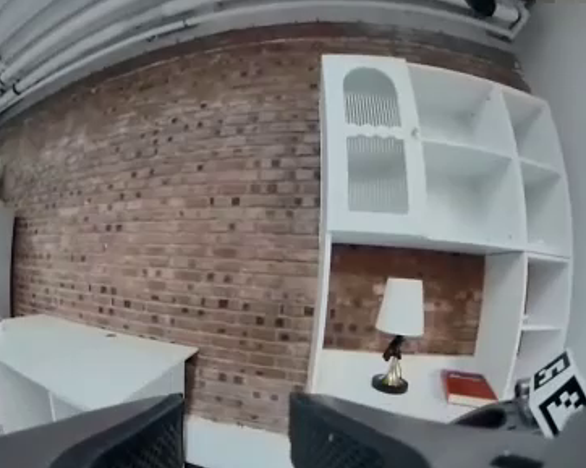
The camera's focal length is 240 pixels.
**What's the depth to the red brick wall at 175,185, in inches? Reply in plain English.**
44.8 inches from the camera.

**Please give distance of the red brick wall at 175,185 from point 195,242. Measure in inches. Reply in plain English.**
Just about 12.5 inches.

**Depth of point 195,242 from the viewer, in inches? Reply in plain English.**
Point 195,242 sits about 42.8 inches away.

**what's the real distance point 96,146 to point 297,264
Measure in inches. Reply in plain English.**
Roughly 56.0 inches.

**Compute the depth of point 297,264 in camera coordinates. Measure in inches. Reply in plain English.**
Close to 41.5 inches.

